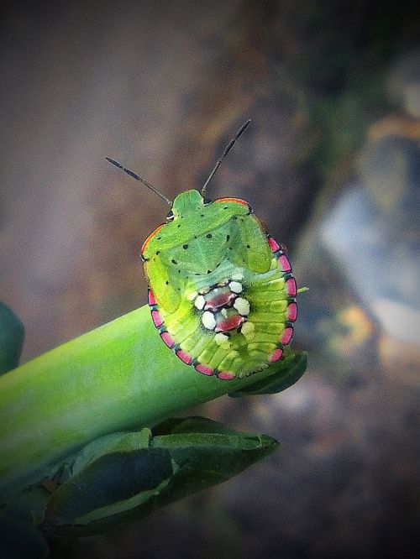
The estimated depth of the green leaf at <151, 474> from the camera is 2 inches.
